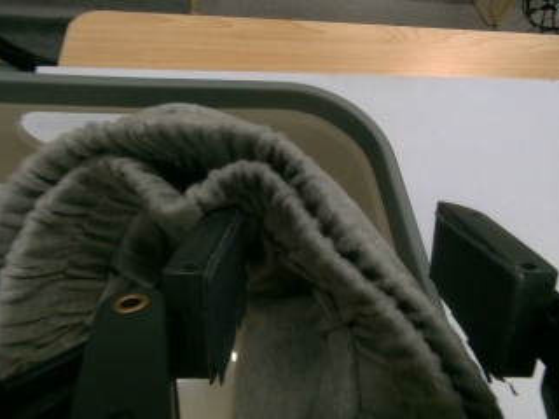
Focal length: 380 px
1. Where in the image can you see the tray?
x=191, y=93
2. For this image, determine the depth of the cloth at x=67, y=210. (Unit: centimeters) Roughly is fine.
10 cm
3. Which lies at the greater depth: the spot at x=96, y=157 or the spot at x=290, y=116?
the spot at x=290, y=116
